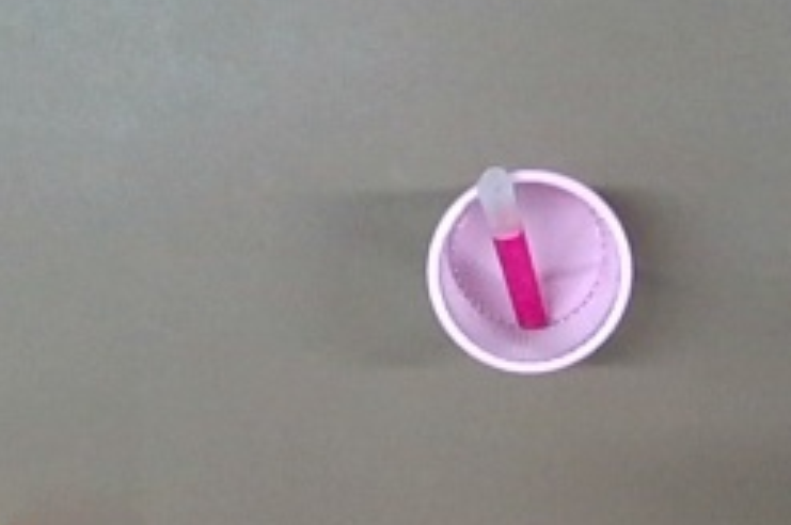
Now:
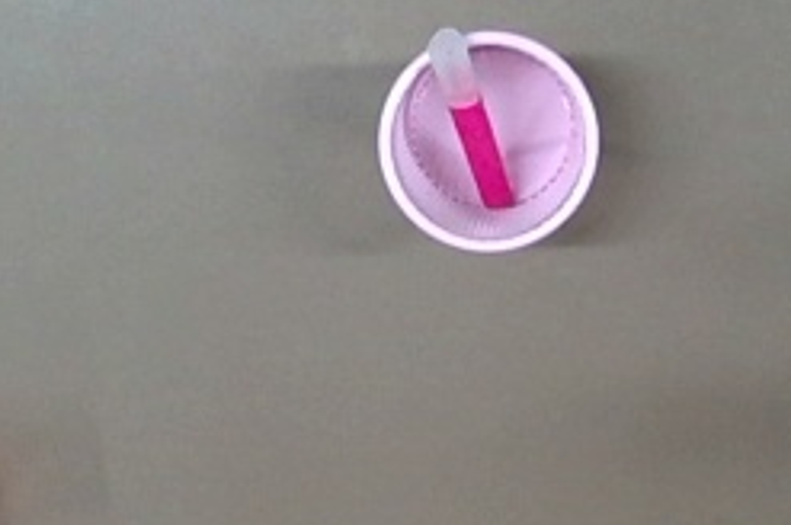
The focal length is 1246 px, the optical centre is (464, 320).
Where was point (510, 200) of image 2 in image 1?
[545, 321]
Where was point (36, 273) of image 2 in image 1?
[93, 376]
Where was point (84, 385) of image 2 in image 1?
[133, 484]
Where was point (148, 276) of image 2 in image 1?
[199, 382]
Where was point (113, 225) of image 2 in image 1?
[168, 333]
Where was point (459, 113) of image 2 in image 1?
[502, 244]
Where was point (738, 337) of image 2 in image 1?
[756, 455]
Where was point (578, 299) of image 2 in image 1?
[605, 415]
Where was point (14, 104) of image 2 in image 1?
[81, 218]
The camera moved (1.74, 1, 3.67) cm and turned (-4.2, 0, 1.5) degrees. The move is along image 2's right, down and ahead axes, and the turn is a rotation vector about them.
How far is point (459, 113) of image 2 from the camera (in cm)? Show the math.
In image 1: (502, 244)
Lens distortion: small
Without the rotation = (502, 244) rotated by (4.2, 0, -1.5) degrees = (499, 151)
Shift in x = 499 - 459 = 40 px
Pixels from centre = 499 - 464 = 35 px
Depth = (focal length · move right - pixels from centre · move ahead) / shift = (1246 · 1.74 - 35 · 3.67) / 40 = (2168.04 - 128.45) / 40 = 2039.59 / 40 = 51.0 cm
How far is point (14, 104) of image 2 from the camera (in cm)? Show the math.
In image 1: (81, 218)
Lens distortion: small
Without the rotation = (81, 218) rotated by (4.2, 0, -1.5) degrees = (74, 136)
Shift in x = 74 - 14 = 60 px
Pixels from centre = 74 - 464 = -390 px
Depth = (focal length · move right - pixels from centre · move ahead) / shift = (1246 · 1.74 - (-390) · 3.67) / 60 = (2168.04 - (-1431.3)) / 60 = 3599.34 / 60 = 60.0 cm
